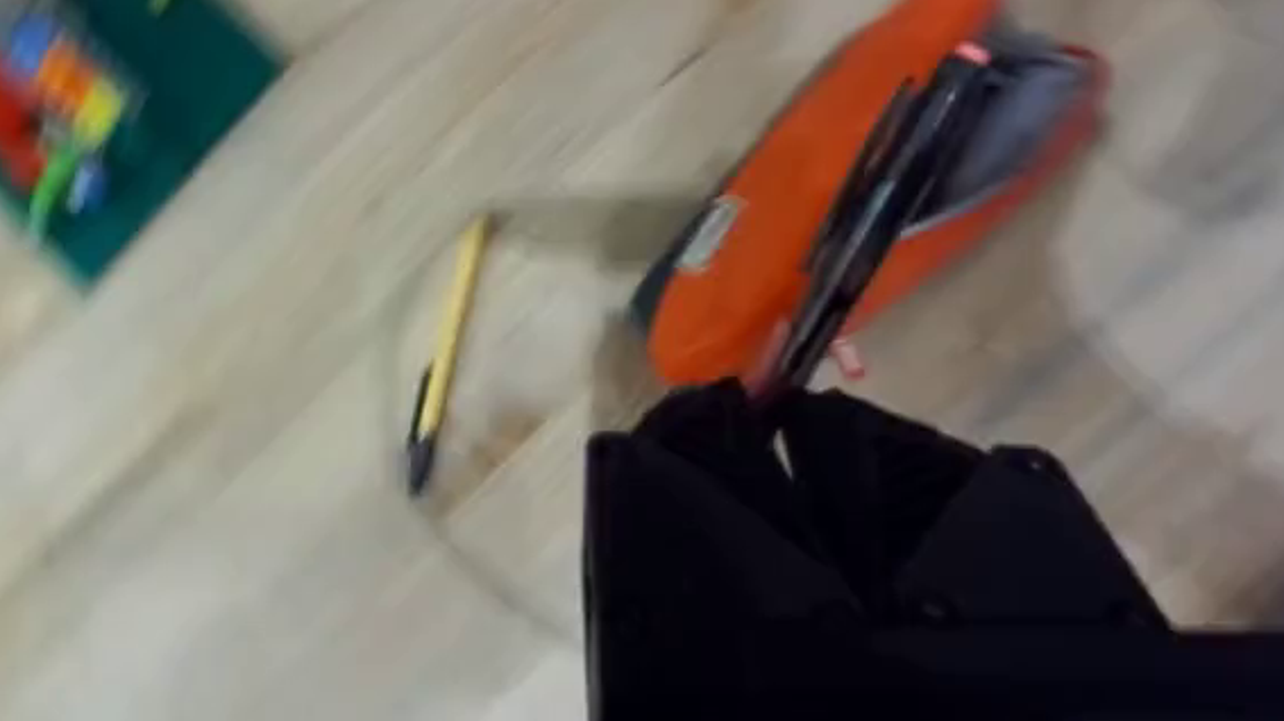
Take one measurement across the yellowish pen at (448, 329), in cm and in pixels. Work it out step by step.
Physical span ≈ 14.6 cm
Opposite edges: (410, 489), (475, 221)
Span in pixels = √((475 − 410)² + (489 − 221)²) = 276 px
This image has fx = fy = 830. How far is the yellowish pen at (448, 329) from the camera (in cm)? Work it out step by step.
Distance = focal length × physical span ÷ span in pixels = 830 × 14.6 ÷ 276 = 43.9 cm
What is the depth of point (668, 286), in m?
0.40
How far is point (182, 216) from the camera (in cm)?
44.4
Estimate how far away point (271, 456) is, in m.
0.45
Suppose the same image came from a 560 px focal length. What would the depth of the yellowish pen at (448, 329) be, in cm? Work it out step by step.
Distance = focal length × physical span ÷ span in pixels = 560 × 14.6 ÷ 276 = 29.6 cm
